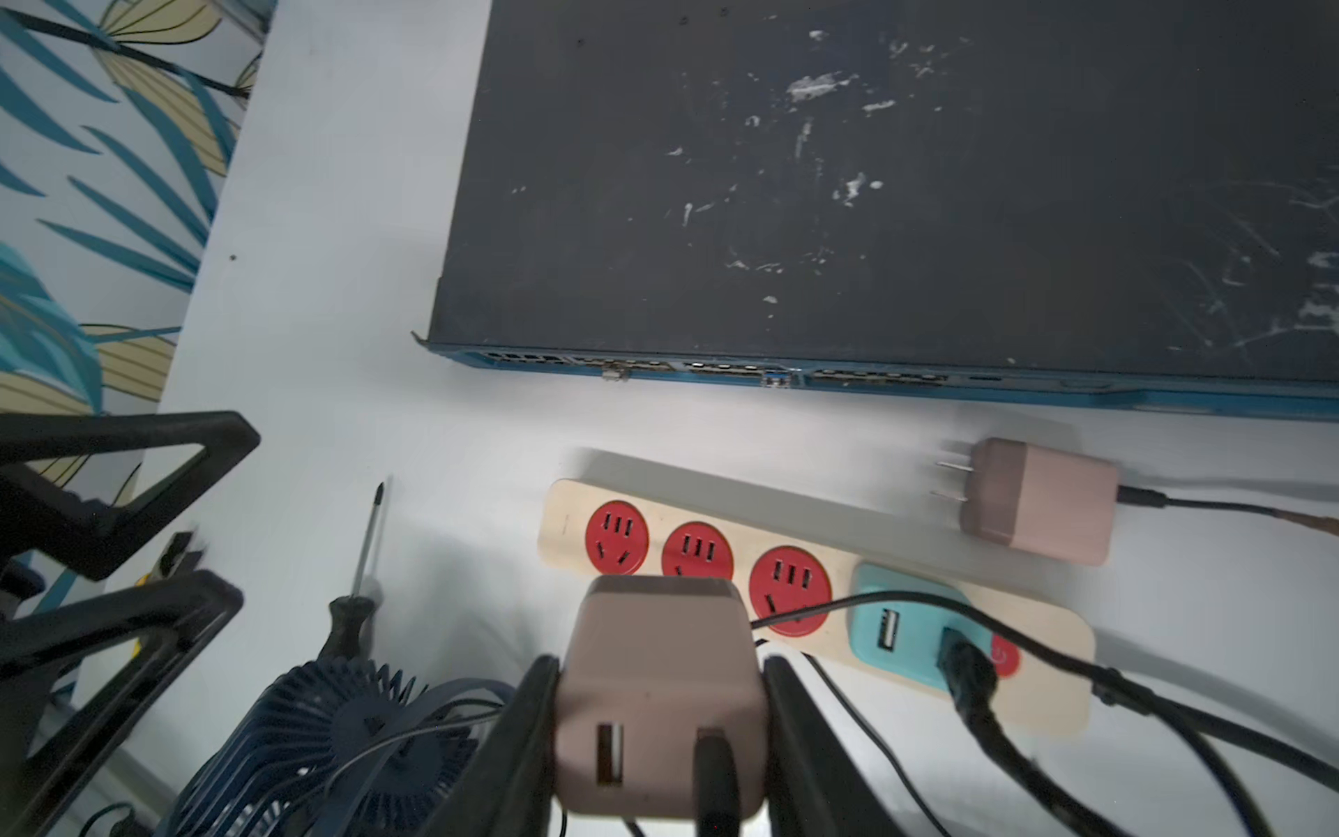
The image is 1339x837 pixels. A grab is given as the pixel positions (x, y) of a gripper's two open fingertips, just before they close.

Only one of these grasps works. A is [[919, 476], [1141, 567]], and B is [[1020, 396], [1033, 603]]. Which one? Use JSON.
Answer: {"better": "A", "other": "blocked"}

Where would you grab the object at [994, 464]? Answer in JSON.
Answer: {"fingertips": [[938, 482], [1123, 521]]}

